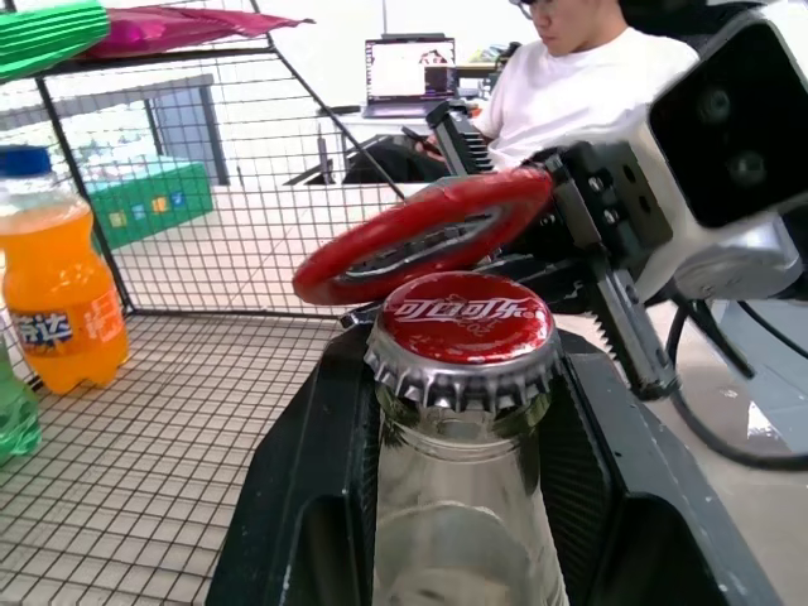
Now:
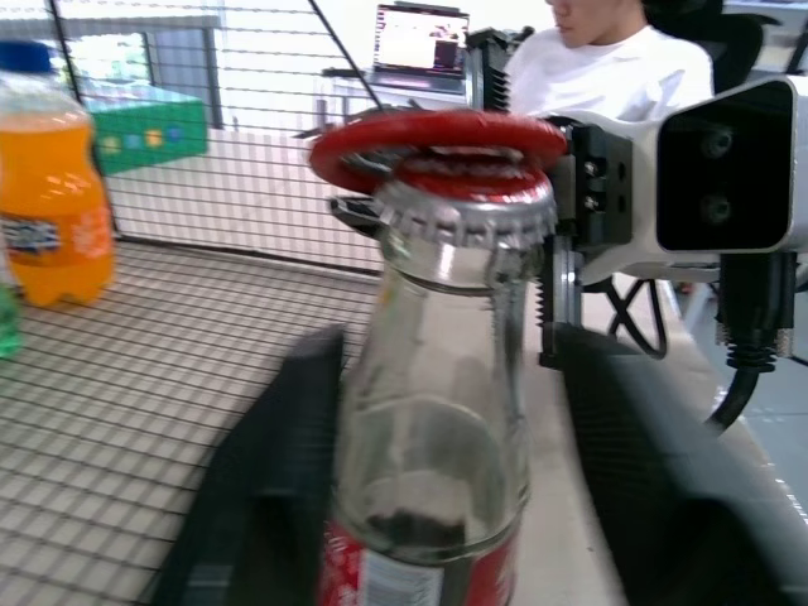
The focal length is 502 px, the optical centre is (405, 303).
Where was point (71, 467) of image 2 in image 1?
[98, 566]
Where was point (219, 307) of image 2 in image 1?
[233, 374]
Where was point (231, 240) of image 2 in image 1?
[241, 302]
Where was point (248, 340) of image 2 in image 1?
[264, 407]
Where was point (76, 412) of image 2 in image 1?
[100, 504]
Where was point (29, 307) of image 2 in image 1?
[48, 396]
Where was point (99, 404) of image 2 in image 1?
[122, 493]
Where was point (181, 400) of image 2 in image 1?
[203, 480]
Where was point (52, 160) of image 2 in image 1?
[57, 254]
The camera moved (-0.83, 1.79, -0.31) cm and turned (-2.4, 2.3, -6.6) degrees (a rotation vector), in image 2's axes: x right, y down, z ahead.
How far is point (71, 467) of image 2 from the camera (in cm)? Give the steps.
In image 1: (98, 566)
Lens distortion: small
Corrected for the turn = (98, 566) rotated by (2.4, -2.3, 6.6) degrees = (48, 508)
Disparity in y = 508 - 467 = 41 px
Pixels from centre = 508 - 303 = 205 px
Depth = (focal length · move down - pixels from centre · move ahead) / disparity = (502 · 1.79 - 205 · (-0.31)) / 41 = (898.58 - (-63.55)) / 41 = 962.13 / 41 = 23.5 cm
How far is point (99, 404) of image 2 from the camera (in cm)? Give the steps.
In image 1: (122, 493)
Lens distortion: small
Corrected for the turn = (122, 493) rotated by (2.4, -2.3, 6.6) degrees = (80, 439)
Disparity in y = 439 - 404 = 35 px
Pixels from centre = 439 - 303 = 136 px
Depth = (focal length · move down - pixels from centre · move ahead) / disparity = (502 · 1.79 - 136 · (-0.31)) / 35 = (898.58 - (-42.16)) / 35 = 940.74 / 35 = 26.9 cm
